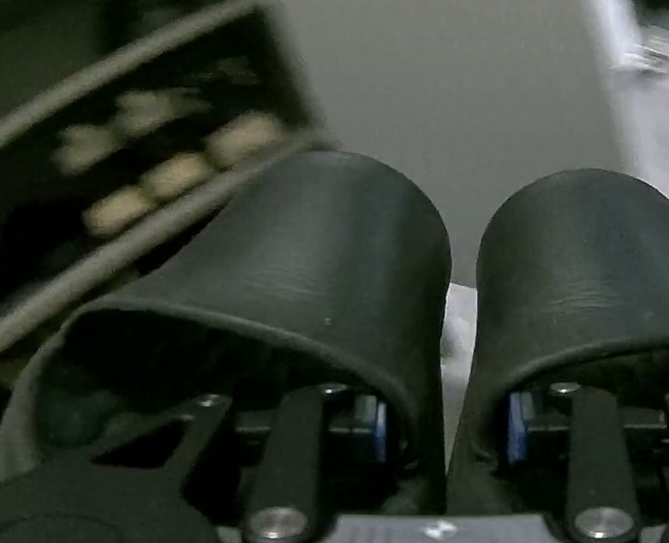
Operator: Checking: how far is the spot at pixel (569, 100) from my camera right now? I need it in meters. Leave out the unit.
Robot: 0.362
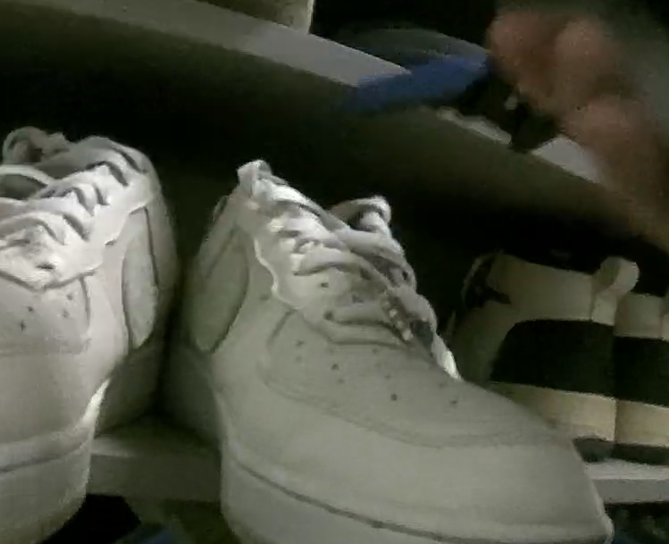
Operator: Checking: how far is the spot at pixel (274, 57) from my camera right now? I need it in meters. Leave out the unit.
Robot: 0.247
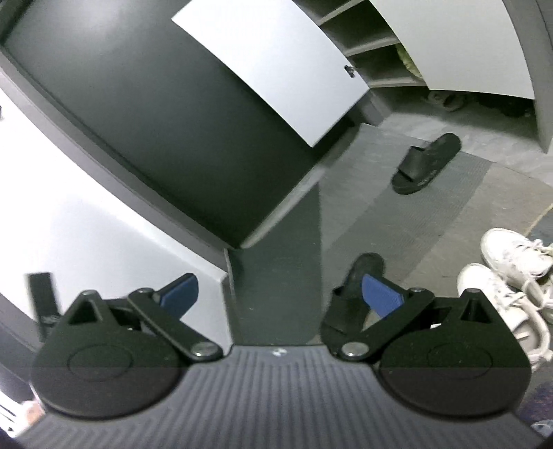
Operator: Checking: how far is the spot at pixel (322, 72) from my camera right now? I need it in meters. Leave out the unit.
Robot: 0.919
